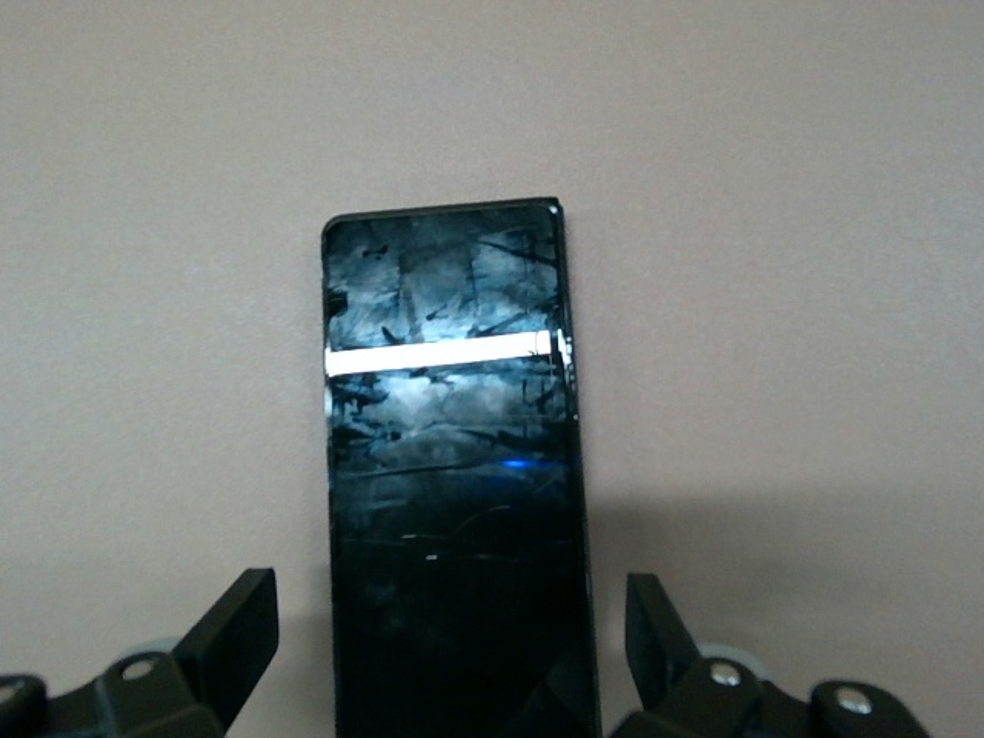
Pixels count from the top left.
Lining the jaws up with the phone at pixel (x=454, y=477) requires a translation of 1mm to the left and 30mm up.
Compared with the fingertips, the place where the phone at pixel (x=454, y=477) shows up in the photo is higher.
